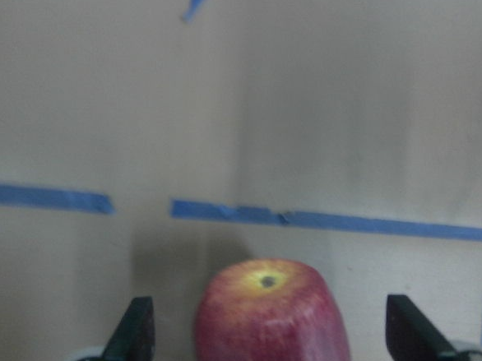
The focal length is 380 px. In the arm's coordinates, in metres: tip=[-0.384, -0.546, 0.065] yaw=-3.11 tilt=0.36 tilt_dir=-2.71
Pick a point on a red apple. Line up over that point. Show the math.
Red apple: pixel (266, 310)
Where the gripper would land: (219, 266)
Gap right in the picture ≈ 0.011 m
Gap up in the picture ≈ -0.012 m
Picture right, in the arm's axes = (cos(yaw), sin(yaw)) = (cos(-3.11), sin(-3.11)) = (-1.000, -0.032)
Picture up, in the arm's axes = (-sin(yaw), cos(yaw)) = (0.032, -1.000)
Move = gap right × picture right + gap up × picture up = 0.011 × (-1.000, -0.032) + (-0.012) × (0.032, -1.000) = (-0.011, 0.012) m
New position = tip + move = (-0.384, -0.546) + (-0.011, 0.012) = (-0.395, -0.534) m
Length of the move = √((-0.011)² + 0.012²) = 0.016 m
Lined up to begin with (within 0.02 m)? 0.016 < 0.02, so yes
